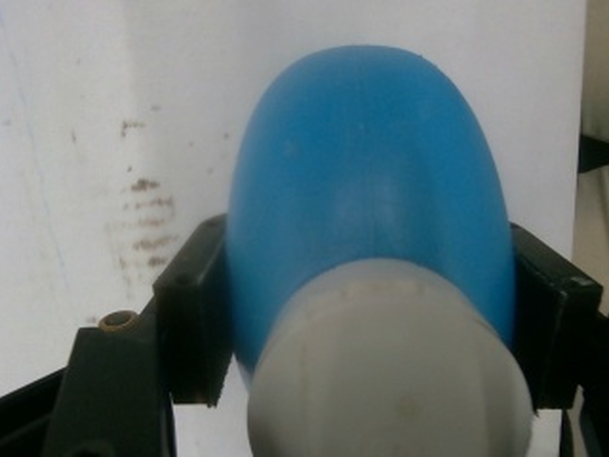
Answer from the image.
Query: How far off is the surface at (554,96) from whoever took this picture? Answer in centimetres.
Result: Roughly 21.0 centimetres
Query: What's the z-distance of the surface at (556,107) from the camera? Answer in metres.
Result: Roughly 0.212 metres
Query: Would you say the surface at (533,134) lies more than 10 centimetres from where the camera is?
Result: Yes
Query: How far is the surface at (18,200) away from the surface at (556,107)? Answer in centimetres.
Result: Roughly 30.8 centimetres
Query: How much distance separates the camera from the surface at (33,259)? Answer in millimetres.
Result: Roughly 256 millimetres
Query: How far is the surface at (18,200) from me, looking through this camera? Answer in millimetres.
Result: Roughly 248 millimetres
